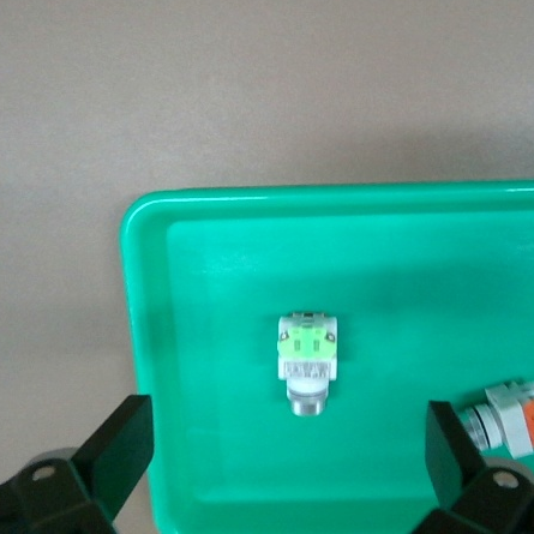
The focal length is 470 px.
To aim the arm at the green tray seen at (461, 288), jog it 0.106 m to the right and 0.024 m up.
Along the gripper's pointing direction, the green tray lies ahead of the fingertips by 0.152 m.
